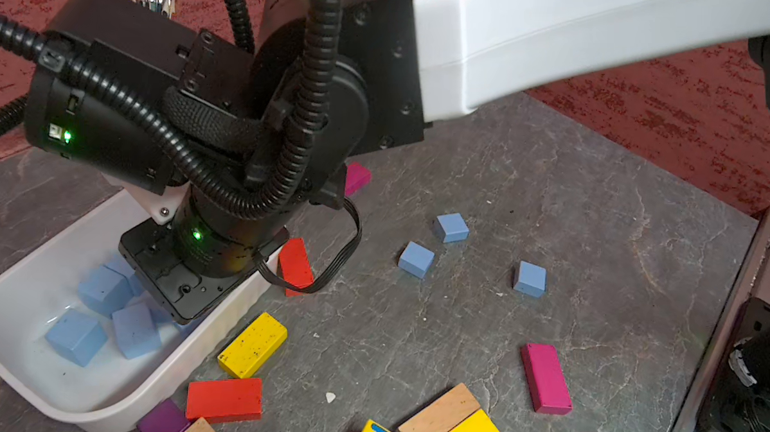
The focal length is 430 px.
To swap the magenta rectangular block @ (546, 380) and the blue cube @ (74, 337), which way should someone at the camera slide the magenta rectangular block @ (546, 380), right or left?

left

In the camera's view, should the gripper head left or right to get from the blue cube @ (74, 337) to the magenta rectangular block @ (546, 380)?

right

